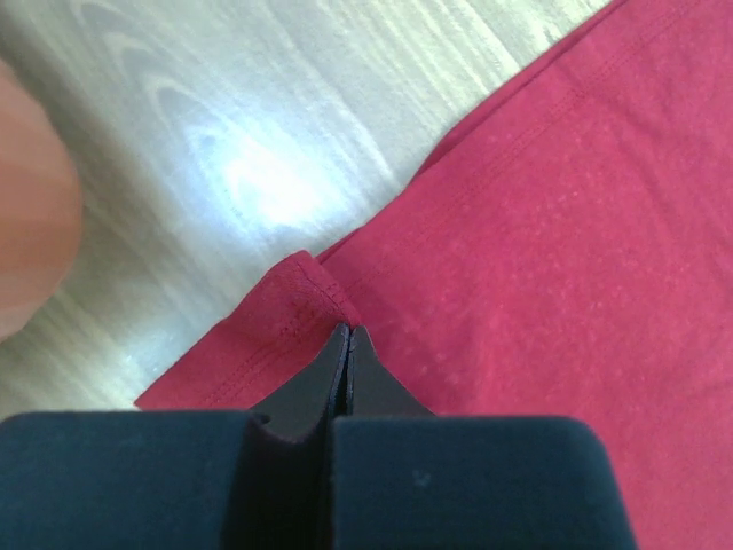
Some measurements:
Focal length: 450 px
Prompt: If I'm looking through this camera, how far away is the spot at (x=214, y=273), in m? Leave out the unit.
Response: 0.205

Prompt: Find how much deeper the spot at (x=592, y=253) is than the spot at (x=277, y=110) in this image. Answer in m. Leave out the unit.
Response: 0.031

Prompt: Hey, which is nearer the camera, the spot at (x=172, y=234) or the spot at (x=597, y=205)?
Response: spot at (x=172, y=234)

Prompt: Say the depth of the spot at (x=556, y=34). Answer in m. Leave out the unit.
Response: 0.227

